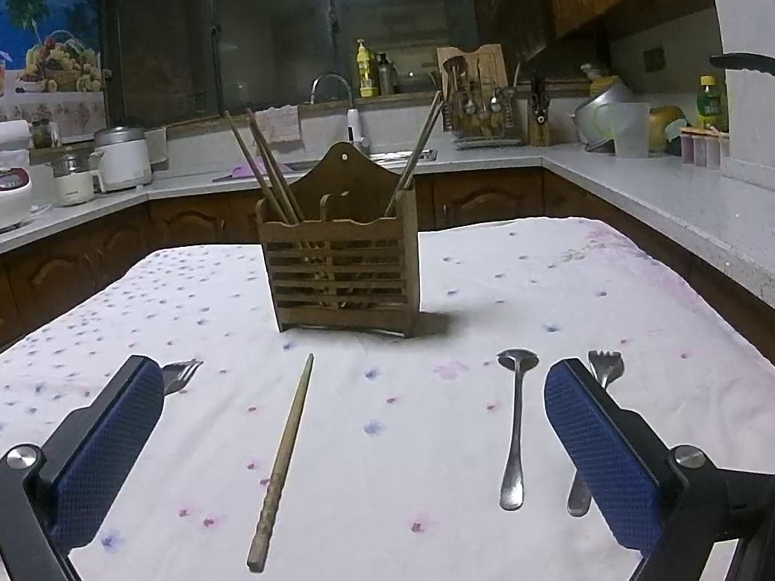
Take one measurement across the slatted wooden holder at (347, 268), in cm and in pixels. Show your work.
Actual size ≈ 19.1 cm
Edges: (338, 143), (338, 328)
Apparent size = 328 − 143 = 185 px
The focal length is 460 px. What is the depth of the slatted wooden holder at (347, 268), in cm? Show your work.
Depth = focal length × actual size ÷ apparent size = 460 × 19.1 ÷ 185 = 47.5 cm
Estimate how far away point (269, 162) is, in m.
0.493
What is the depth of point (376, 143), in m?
1.983
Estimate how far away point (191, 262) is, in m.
0.764
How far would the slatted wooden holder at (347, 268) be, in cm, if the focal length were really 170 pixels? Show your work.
Depth = focal length × actual size ÷ apparent size = 170 × 19.1 ÷ 185 = 17.6 cm
